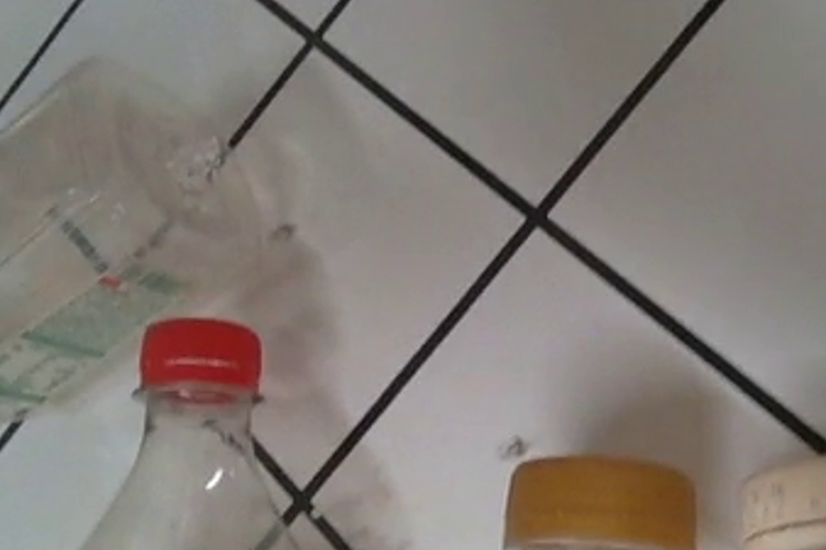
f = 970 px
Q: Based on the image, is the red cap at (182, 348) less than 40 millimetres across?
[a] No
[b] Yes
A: [b] Yes
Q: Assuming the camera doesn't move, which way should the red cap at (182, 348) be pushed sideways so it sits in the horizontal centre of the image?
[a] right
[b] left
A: [a] right
